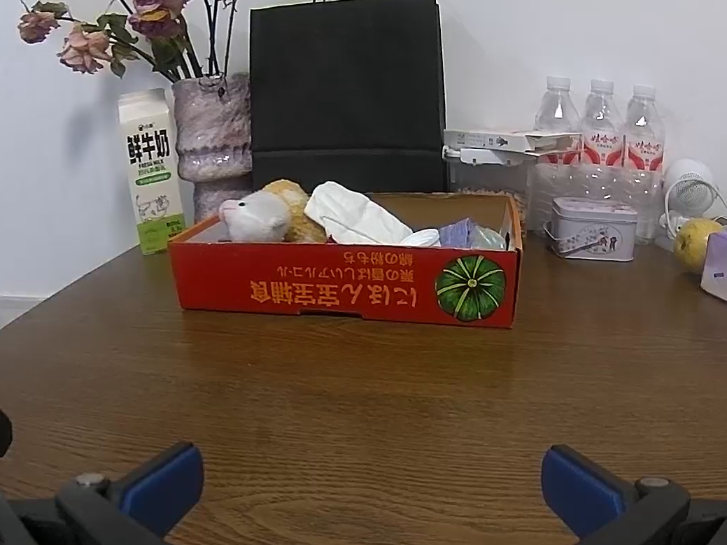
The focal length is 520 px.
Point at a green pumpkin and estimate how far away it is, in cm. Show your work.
Location: (471, 286)
Edges: (447, 312), (496, 263)
Apparent size = sqrt((496 - 447)^2 + (312 - 263)^2) = 69 px
True size: about 6.0 cm
Distance = focal length * true size / apparent size = 520 * 6.0 / 69 = 45.2 cm
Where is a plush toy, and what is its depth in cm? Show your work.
Location: (258, 217)
Edges: (219, 216), (291, 216)
Apparent size = 291 - 219 = 72 px
True size: about 6.7 cm
Distance = focal length * true size / apparent size = 520 * 6.7 / 72 = 48.4 cm
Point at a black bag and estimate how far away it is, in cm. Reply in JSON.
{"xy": [347, 78], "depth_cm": 59.7}
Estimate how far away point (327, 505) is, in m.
0.263
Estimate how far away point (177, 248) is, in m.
0.471
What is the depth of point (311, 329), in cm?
45.4
